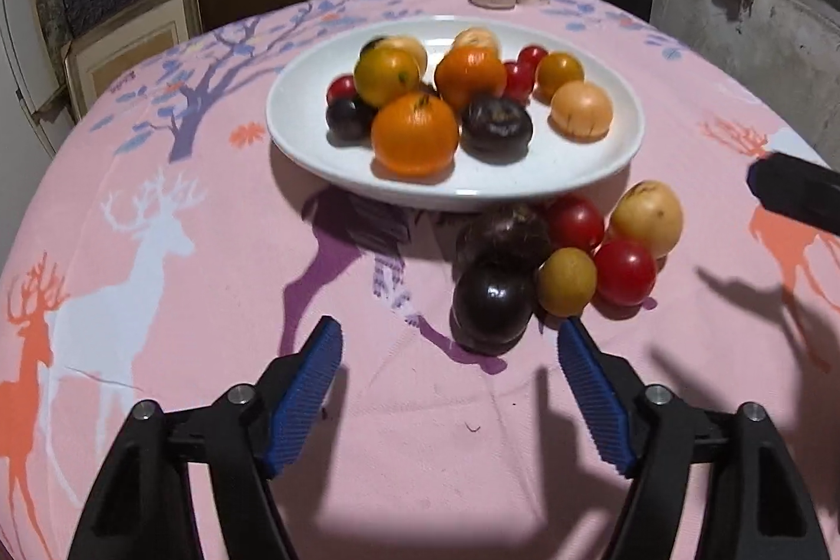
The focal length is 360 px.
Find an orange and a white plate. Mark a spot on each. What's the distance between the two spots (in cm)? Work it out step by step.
Orange: at (416, 133), depth ≈ 17.1 cm
White plate: at (557, 165), depth ≈ 20.6 cm
Offset across the image ≈ 8.1 cm
Depth offset = 20.6 − 17.1 = 3.5 cm
Distance = √(offset across the image² + depth offset²) = √(8.1² + 3.5²) = 8.8 cm
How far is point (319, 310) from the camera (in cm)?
15.4
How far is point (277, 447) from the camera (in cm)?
6.1
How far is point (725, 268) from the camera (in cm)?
16.8
